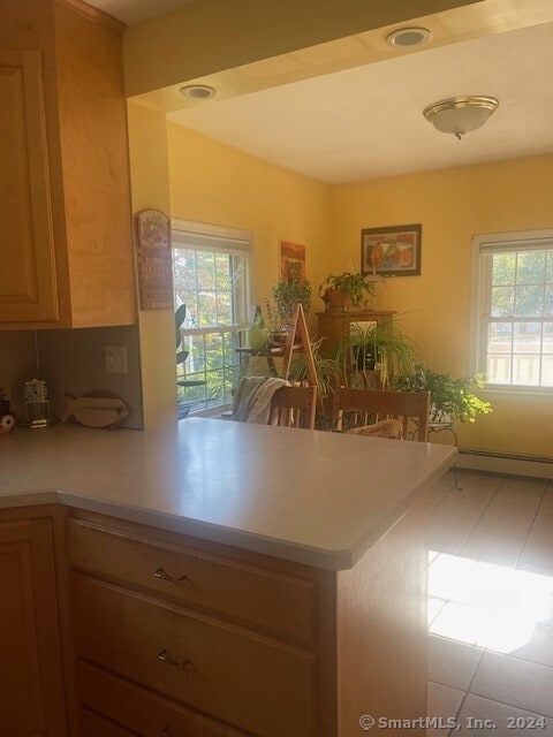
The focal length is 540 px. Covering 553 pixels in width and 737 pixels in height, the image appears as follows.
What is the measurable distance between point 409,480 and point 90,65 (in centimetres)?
167

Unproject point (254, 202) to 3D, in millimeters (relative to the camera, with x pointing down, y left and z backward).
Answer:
(-1113, 150, -3590)

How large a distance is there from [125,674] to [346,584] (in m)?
0.69

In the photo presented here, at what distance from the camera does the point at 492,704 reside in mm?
1871

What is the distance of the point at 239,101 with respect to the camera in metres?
2.66

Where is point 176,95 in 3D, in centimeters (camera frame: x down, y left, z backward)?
(-98, 36, -192)

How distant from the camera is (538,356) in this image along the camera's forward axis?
160 inches

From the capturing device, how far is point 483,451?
13.9ft

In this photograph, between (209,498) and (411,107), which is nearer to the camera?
(209,498)

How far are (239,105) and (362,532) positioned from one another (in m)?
2.35

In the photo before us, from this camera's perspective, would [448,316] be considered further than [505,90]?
Yes

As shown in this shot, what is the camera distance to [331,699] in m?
1.05

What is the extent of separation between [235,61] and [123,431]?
1.33 metres

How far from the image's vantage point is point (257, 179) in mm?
3627

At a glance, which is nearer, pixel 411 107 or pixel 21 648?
pixel 21 648

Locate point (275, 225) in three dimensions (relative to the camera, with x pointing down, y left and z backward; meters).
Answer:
(-1.02, 0.00, -3.82)

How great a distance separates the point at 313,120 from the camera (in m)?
2.96

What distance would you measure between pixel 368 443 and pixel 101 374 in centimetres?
109

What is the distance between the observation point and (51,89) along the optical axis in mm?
1673

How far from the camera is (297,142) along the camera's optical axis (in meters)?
3.34

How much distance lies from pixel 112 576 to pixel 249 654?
43 centimetres

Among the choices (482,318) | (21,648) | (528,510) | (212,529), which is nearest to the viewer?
(212,529)

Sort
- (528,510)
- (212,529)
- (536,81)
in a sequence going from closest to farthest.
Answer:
1. (212,529)
2. (536,81)
3. (528,510)
